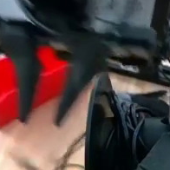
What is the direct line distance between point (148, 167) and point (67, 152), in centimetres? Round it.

57 cm.

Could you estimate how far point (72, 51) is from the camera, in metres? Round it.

0.25 m.

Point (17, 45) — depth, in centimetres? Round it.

26 cm.

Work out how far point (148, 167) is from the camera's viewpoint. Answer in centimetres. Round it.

7 cm.

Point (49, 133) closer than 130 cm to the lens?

Yes.

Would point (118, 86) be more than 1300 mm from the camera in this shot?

No.

